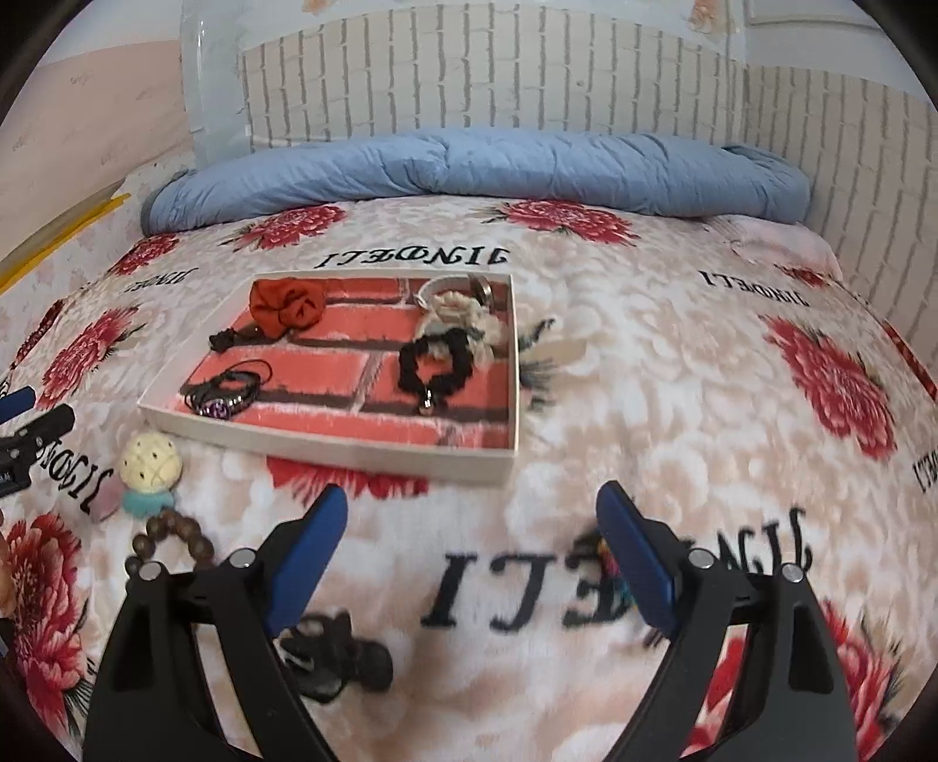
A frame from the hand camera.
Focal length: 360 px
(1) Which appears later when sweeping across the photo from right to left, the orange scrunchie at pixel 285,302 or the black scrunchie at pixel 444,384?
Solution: the orange scrunchie
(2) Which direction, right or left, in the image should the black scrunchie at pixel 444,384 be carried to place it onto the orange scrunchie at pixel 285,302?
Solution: left
